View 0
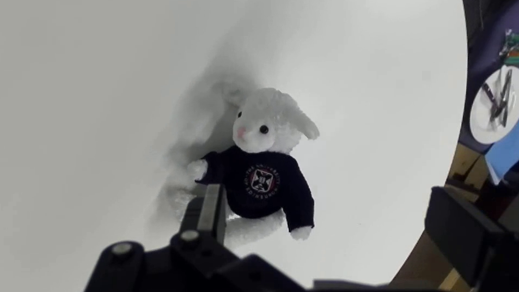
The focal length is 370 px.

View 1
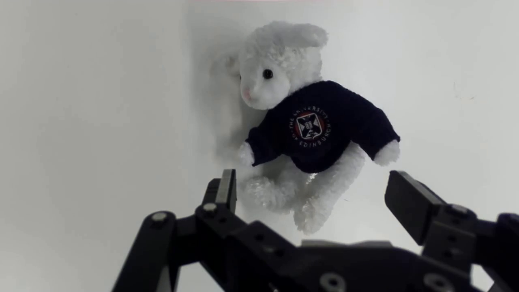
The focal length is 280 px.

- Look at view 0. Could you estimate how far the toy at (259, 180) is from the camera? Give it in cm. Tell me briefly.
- I'd estimate 58.2 centimeters.
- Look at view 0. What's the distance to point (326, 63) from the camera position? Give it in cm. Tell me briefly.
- That's 66.9 centimeters.
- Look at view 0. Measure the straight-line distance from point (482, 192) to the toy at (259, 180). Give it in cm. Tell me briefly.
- It's about 191.2 centimeters.
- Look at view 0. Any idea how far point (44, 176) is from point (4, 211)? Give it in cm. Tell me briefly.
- Roughly 7.2 centimeters.
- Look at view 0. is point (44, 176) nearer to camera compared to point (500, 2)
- yes
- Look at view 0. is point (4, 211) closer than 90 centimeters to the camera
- yes
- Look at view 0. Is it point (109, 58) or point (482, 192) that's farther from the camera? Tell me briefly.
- point (482, 192)
